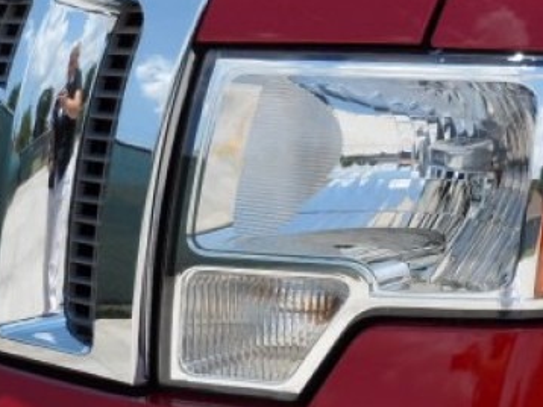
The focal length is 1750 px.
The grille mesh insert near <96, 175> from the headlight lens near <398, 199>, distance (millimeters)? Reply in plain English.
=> As the crow flies, the grille mesh insert near <96, 175> to the headlight lens near <398, 199> is 347 millimeters.
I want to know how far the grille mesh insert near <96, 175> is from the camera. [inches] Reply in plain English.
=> The grille mesh insert near <96, 175> has a depth from the camera of 75.0 inches.
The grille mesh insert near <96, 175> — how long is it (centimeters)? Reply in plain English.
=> Measured along its longest side, the grille mesh insert near <96, 175> is about 36.2 centimeters.
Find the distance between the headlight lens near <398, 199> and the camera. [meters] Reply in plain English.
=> In camera coordinates, the headlight lens near <398, 199> has a depth of 1.775 meters.
